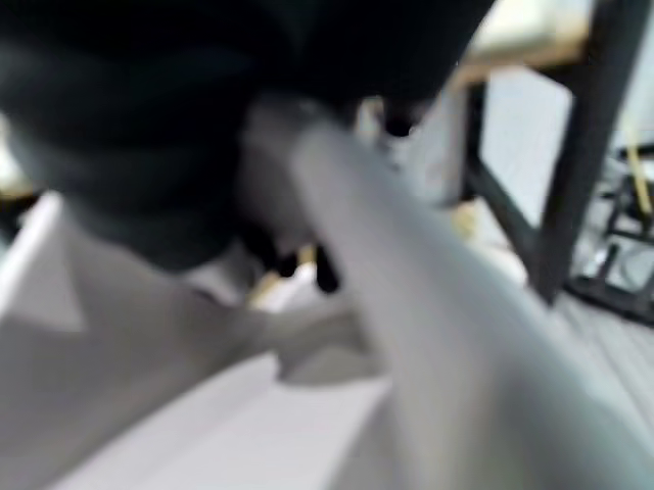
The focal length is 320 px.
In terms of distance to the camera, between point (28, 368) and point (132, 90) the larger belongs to point (28, 368).
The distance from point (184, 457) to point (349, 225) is 119 millimetres.
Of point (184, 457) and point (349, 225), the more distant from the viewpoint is point (184, 457).
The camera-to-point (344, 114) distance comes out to 88 millimetres.
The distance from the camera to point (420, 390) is 65 millimetres.
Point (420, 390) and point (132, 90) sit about 76 millimetres from each other.
